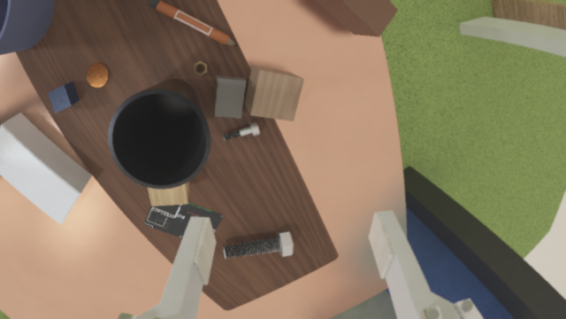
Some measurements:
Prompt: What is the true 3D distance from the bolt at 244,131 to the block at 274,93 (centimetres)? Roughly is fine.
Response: 6 centimetres.

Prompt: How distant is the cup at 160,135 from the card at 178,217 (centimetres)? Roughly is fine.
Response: 12 centimetres.

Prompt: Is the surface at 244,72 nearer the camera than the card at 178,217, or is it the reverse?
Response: The surface at 244,72.

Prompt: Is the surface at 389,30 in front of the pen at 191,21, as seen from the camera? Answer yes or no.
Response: No.

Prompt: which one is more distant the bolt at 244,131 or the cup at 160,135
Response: The bolt.

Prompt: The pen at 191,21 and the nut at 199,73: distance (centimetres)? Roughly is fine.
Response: 5 centimetres.

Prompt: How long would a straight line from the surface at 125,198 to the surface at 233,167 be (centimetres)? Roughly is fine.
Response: 13 centimetres.

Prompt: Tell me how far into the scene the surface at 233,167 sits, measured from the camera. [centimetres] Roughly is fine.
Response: 31 centimetres.

